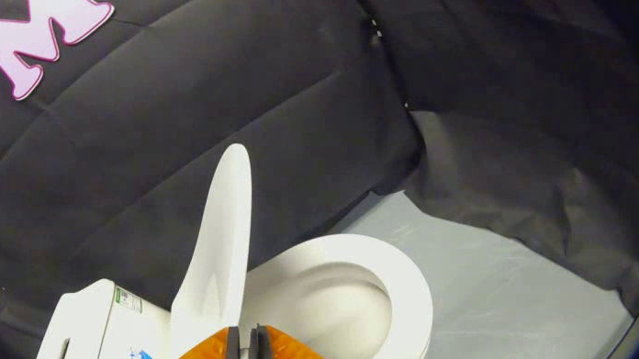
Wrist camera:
Input: Estimate the camera's range to pixel [201, 160]. Report lengths in inches. Answer in a sentence.
Output: From the viewpoint of this photo, pixel [201, 160] is 27.3 inches away.
Input: Range to pixel [181, 168]? Report lengths in inches. Answer in a sentence.
Output: The camera is separated from pixel [181, 168] by 26.9 inches.
Input: What depth does the camera see pixel [398, 187] at? Report lengths in inches. Answer in a sentence.
Output: Pixel [398, 187] sits 41.2 inches from the camera.
Input: Between pixel [335, 141] and pixel [243, 98], which is nearer the lens? Answer in a sentence.
Output: Comparing how far pixel [243, 98] and pixel [335, 141] are from the camera, the nearer is pixel [243, 98].
Input: Which has more distance from the camera: pixel [454, 265] or pixel [55, 144]? Answer in a sentence.
Output: For pixel [55, 144] versus pixel [454, 265], the deeper object is pixel [454, 265].
